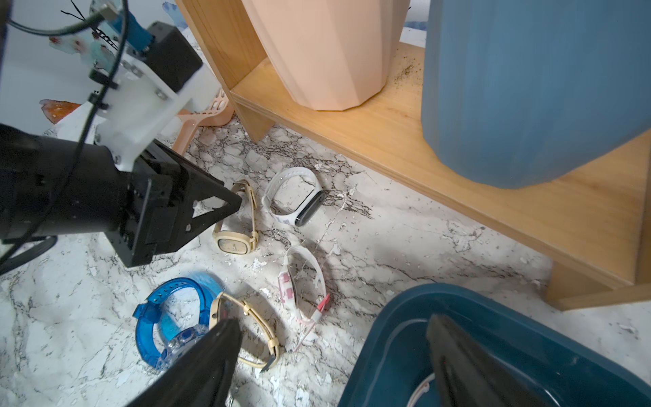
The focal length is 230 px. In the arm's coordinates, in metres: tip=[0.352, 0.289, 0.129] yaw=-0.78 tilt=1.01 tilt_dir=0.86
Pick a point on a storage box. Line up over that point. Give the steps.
Storage box: at (529, 330)
Where the gripper would land: (342, 340)
Offset right in the picture ≈ 0.111 m
Offset up in the picture ≈ 0.003 m
Picture right, in the arm's axes = (cos(yaw), sin(yaw)) = (cos(-0.78), sin(-0.78)) = (0.711, -0.703)
Picture up, in the arm's axes = (-sin(yaw), cos(yaw)) = (0.703, 0.711)
Move = offset right × picture right + offset up × picture up = 0.111 × (0.711, -0.703) + 0.003 × (0.703, 0.711) = (0.081, -0.076) m
Goal = tip + move = (0.352, 0.289) + (0.081, -0.076) = (0.433, 0.213) m
Length of the move = √(0.081² + (-0.076)²) = 0.111 m
Lined up before the move (within 0.02 m)? 0.111 ≥ 0.02, so no
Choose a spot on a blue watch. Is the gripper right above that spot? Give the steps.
Blue watch: at (169, 317)
Where the gripper would land: (342, 340)
Offset right in the picture ≈ -0.171 m
Offset up in the picture ≈ 0.016 m
Picture right, in the arm's axes = (cos(yaw), sin(yaw)) = (cos(-0.78), sin(-0.78)) = (0.711, -0.703)
Picture up, in the arm's axes = (-sin(yaw), cos(yaw)) = (0.703, 0.711)
Move = offset right × picture right + offset up × picture up = -0.171 × (0.711, -0.703) + 0.016 × (0.703, 0.711) = (-0.110, 0.132) m
Goal = tip + move = (0.352, 0.289) + (-0.110, 0.132) = (0.242, 0.421) m
Length of the move = √((-0.110)² + 0.132²) = 0.172 m
Lined up (within 0.02 m)? 0.172 ≥ 0.02, so no
